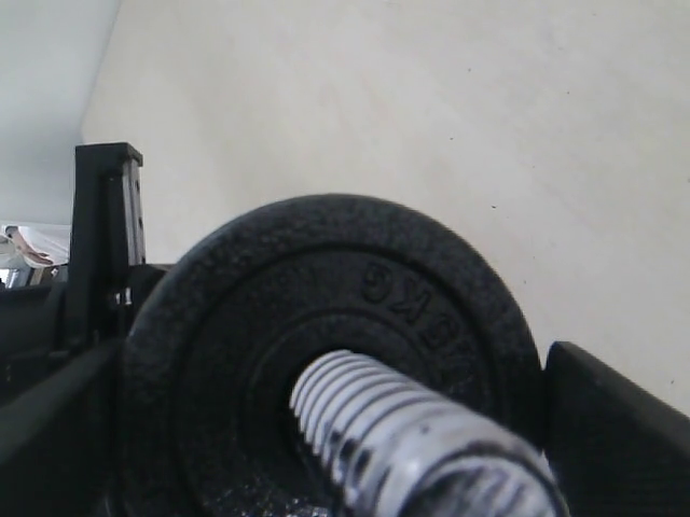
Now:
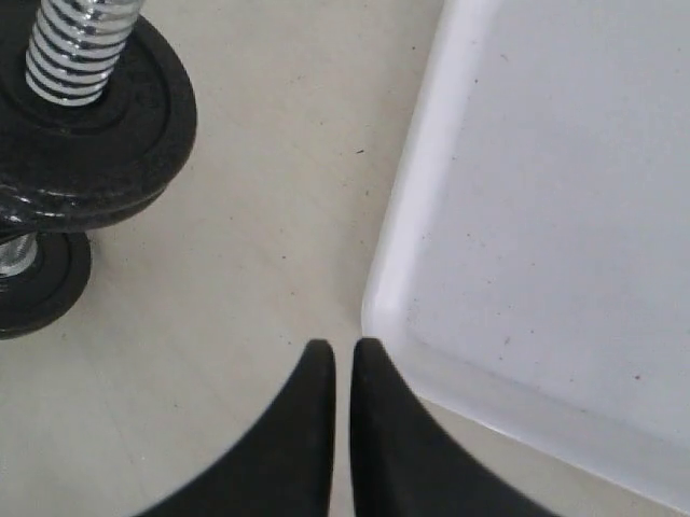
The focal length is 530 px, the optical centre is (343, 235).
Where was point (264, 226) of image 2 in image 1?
[646, 363]
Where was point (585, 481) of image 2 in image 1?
out of view
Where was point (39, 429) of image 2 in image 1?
out of view
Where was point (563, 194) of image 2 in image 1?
out of view
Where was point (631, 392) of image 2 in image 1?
out of view
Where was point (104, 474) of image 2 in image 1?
out of view
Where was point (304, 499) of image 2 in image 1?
on the gripper
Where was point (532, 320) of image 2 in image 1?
out of view
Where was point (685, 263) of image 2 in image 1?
out of view
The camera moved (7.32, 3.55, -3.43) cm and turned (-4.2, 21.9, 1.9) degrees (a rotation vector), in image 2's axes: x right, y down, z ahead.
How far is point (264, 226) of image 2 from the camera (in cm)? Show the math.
Same point in image 1: (646, 363)
Lens distortion: small
With the camera's turn undone = (646, 363) rotated by (4.2, -21.9, -1.9) degrees = (417, 303)
Parallax in x = 417 - 264 = 153 px
Pixels from centre = 417 - 343 = 74 px
Depth = (focal length * move right - pixels from centre * move ahead) / parallax = (530 * 7.32 - 74 * (-3.43)) / 153 = (3879.6 - (-253.82)) / 153 = 4133.42 / 153 = 27.0 cm
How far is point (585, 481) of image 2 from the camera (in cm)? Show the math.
Same point in image 1: out of view, so can't triangulate
Estimated depth: about 21.1 cm
